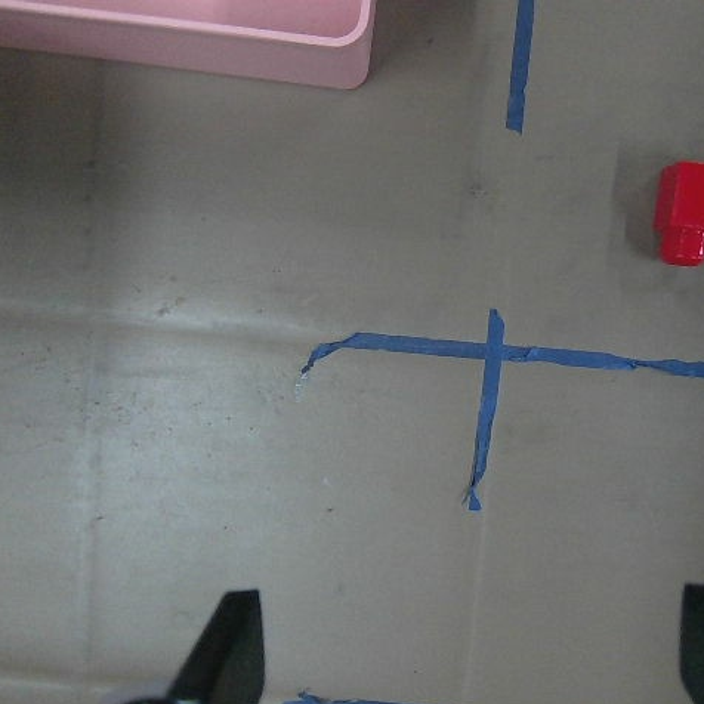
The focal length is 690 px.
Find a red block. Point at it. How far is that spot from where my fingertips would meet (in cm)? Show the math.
Where the fingertips would meet: at (467, 602), depth: about 16.0 cm
Red block: at (695, 188), depth: about 38.8 cm
Ahead = object depth - fingertip depth = 38.8 - 16.0 = 22.8 cm
Right of the fingertips: about 14.5 cm
Down from the fingertips: about -15.2 cm
Total distance = sqrt(ahead^2 + right^2 + down^2) = sqrt(22.8^2 + 14.5^2 + (-15.2)^2) = 31.0 cm
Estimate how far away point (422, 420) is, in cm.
43.3
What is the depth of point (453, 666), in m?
0.448
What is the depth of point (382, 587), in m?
0.444
